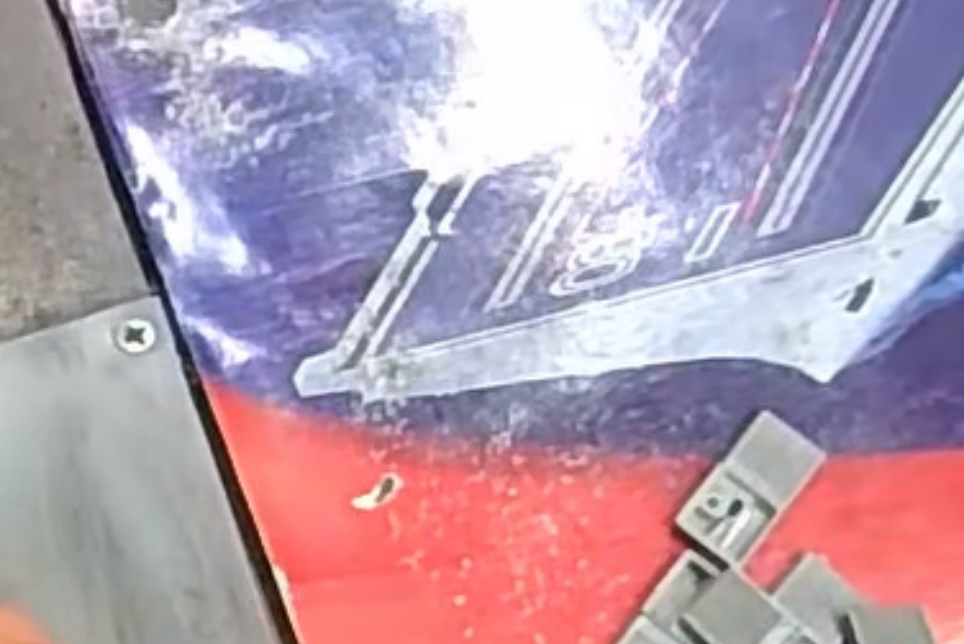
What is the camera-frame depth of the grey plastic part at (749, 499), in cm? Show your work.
Edge pixels: (799, 432), (698, 552)
Actual size across the line of sight: about 2.7 cm
Apparent size = sqrt((799 - 698)^2 + (552 - 432)^2) = 157 px
Focal length: about 1460 px
Depth = focal length * actual size / apparent size = 1460 * 2.7 / 157 = 25.1 cm
